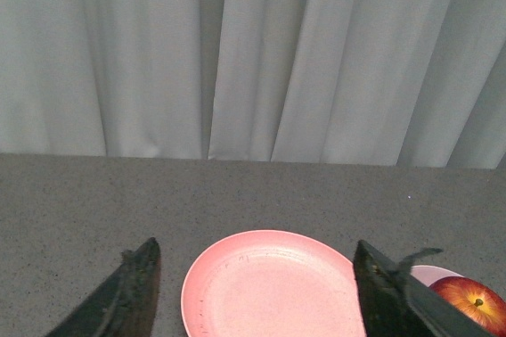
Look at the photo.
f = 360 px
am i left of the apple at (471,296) Yes.
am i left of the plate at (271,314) Yes.
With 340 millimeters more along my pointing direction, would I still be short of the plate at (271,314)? No.
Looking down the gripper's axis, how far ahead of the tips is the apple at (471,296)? About 17.7 centimeters.
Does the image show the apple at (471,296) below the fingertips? Yes.
